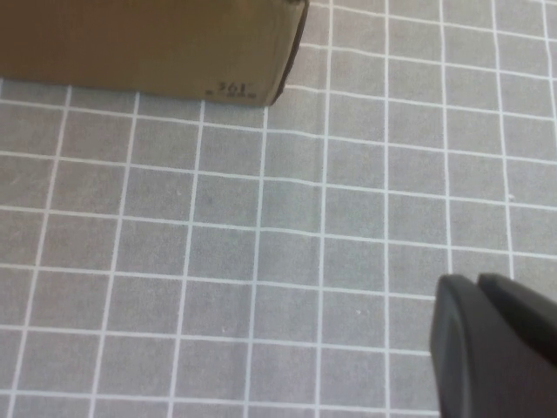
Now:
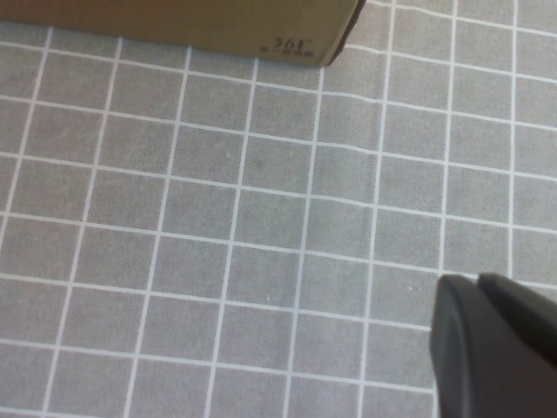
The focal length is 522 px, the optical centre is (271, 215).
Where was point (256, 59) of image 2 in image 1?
[202, 102]
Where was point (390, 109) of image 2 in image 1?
[331, 143]
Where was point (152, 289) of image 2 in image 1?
[107, 329]
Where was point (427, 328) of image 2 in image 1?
[377, 349]
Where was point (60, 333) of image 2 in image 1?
[16, 377]
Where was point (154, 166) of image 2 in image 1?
[106, 208]
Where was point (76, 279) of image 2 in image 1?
[30, 323]
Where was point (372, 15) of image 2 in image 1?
[310, 57]
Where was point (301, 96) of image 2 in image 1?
[247, 134]
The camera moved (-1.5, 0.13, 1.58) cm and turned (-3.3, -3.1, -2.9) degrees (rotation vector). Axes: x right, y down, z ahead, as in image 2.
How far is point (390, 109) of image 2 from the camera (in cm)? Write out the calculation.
Same point in image 1: (331, 143)
Lens distortion: small
Corrected for the turn = (331, 143) rotated by (3.3, 3.1, 2.9) degrees = (365, 115)
Disparity in x = 365 - 390 = -25 px
Pixels from centre = 365 - 271 = 94 px
Depth = (focal length * move right - pixels from centre * move ahead) / disparity = (522 * (-1.5) - 94 * 1.58) / (-25) = (-783 - 148.52) / (-25) = -931.52 / (-25) = 37.3 cm
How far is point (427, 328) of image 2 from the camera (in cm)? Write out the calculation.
Same point in image 1: (377, 349)
Lens distortion: small
Corrected for the turn = (377, 349) rotated by (3.3, 3.1, 2.9) degrees = (399, 325)
Disparity in x = 399 - 427 = -28 px
Pixels from centre = 399 - 271 = 128 px
Depth = (focal length * move right - pixels from centre * move ahead) / disparity = (522 * (-1.5) - 128 * 1.58) / (-28) = (-783 - 202.24) / (-28) = -985.24 / (-28) = 35.2 cm
